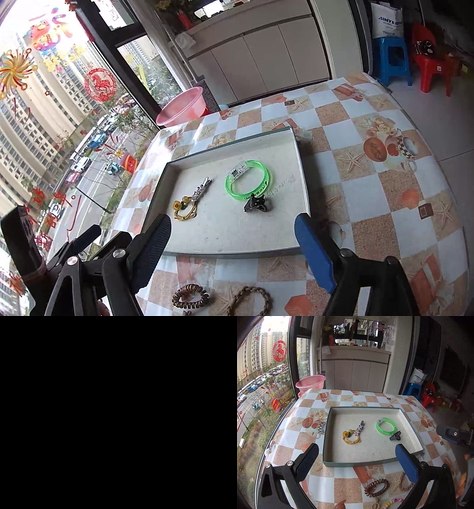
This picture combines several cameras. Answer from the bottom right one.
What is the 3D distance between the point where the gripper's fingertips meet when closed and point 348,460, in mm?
117

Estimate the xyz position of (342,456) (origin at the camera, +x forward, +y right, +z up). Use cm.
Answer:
(22.5, -3.6, -10.3)

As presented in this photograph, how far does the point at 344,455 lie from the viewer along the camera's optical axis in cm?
22.7

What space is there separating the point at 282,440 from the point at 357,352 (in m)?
1.42

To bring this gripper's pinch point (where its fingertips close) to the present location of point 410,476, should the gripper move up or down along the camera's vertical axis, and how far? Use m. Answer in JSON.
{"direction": "down", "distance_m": 0.019}

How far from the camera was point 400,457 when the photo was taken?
0.289 feet

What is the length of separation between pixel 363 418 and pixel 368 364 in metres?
1.27

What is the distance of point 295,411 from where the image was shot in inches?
12.82

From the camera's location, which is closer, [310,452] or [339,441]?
[310,452]

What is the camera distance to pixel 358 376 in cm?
143.2

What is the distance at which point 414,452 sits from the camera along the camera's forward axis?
242 mm

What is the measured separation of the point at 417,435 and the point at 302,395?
56.9cm

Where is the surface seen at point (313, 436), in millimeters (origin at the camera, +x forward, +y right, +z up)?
(257, -134, -59)

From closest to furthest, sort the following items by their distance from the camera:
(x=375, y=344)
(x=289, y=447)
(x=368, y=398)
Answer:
1. (x=289, y=447)
2. (x=368, y=398)
3. (x=375, y=344)

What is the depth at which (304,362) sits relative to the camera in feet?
3.56

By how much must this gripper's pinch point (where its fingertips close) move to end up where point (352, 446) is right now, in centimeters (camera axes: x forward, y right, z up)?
(12.0, -1.1, -4.8)

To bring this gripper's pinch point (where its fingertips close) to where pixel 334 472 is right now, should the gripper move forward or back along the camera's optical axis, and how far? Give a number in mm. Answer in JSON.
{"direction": "forward", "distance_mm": 59}

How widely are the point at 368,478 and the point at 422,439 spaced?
0.858ft

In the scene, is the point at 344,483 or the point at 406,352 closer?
the point at 344,483

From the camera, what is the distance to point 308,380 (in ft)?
3.44

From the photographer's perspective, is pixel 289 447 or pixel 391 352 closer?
pixel 289 447

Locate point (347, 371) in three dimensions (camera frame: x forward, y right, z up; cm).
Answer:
(135.4, -15.6, 75.3)

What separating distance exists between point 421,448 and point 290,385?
1340 mm

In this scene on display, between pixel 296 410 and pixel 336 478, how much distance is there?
311 millimetres

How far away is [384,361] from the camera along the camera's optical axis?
1234 mm

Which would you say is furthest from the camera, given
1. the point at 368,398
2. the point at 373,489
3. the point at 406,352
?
the point at 406,352

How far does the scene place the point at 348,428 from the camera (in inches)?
11.95
